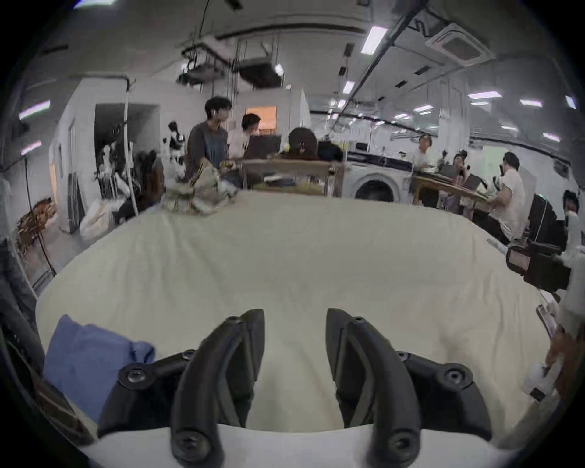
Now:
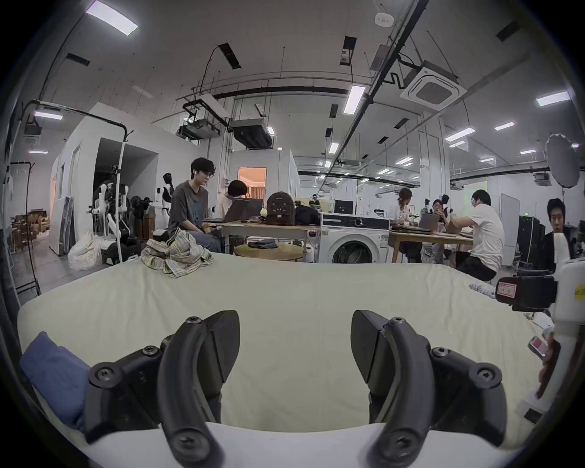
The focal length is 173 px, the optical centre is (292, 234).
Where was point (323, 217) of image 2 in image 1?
[347, 153]
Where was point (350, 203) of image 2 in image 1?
[364, 145]
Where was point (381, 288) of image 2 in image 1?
[411, 226]
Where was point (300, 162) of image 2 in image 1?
[311, 101]
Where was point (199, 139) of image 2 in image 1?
[201, 83]
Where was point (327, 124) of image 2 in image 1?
[341, 63]
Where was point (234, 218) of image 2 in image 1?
[253, 155]
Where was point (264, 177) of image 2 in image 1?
[273, 116]
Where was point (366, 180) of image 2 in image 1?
[382, 123]
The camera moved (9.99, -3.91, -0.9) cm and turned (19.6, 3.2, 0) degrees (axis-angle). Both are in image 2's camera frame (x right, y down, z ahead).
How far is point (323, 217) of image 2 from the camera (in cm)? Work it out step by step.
In image 1: (347, 153)
Lens distortion: too large to triangulate
Depth: about 134.0 cm
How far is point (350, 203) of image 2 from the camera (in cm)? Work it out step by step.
In image 1: (364, 145)
Lens distortion: too large to triangulate
Depth: about 726.9 cm
